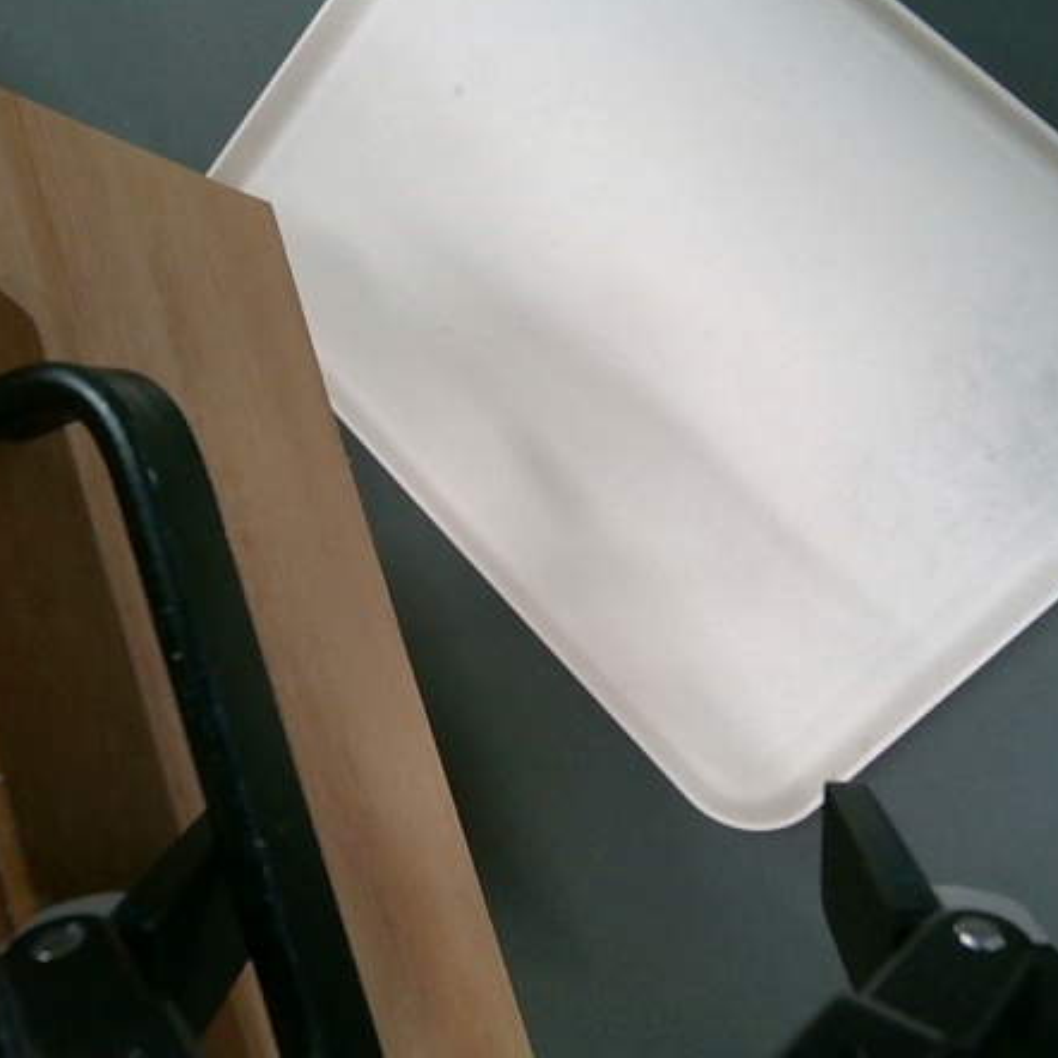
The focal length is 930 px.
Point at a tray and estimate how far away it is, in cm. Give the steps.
Position in the image: (781, 317)
Endpoints: (437, 522), (954, 49)
Size in the image = sqrt((954 - 437)^2 + (522 - 49)^2) = 701 px
Real size: about 27.6 cm
Depth = focal length * real size / size in the image = 930 * 27.6 / 701 = 36.6 cm
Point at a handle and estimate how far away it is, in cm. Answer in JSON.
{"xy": [185, 558], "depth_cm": 11.9}
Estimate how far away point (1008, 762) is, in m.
0.346
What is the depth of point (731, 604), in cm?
37.3
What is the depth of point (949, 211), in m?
0.337
